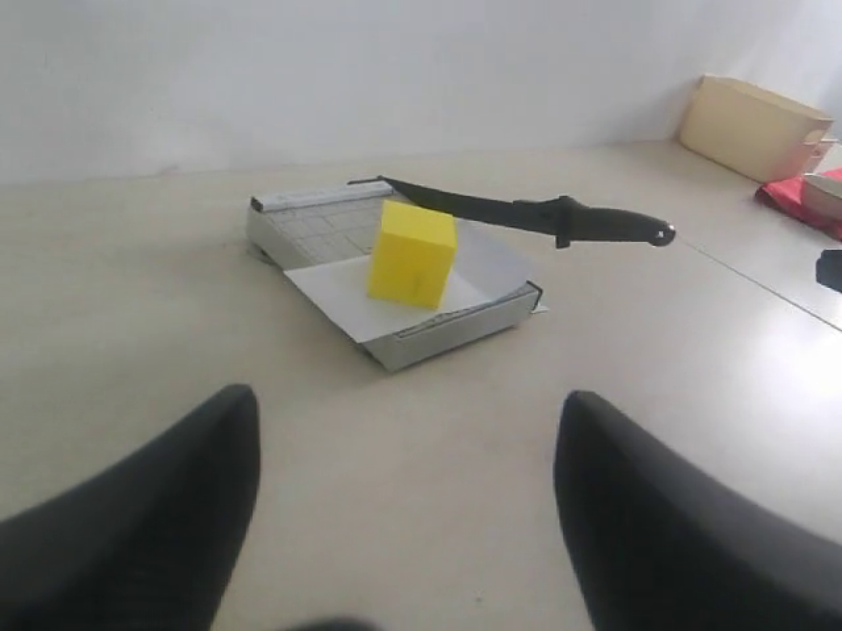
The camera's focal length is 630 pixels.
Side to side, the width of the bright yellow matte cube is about 6.3 centimetres.
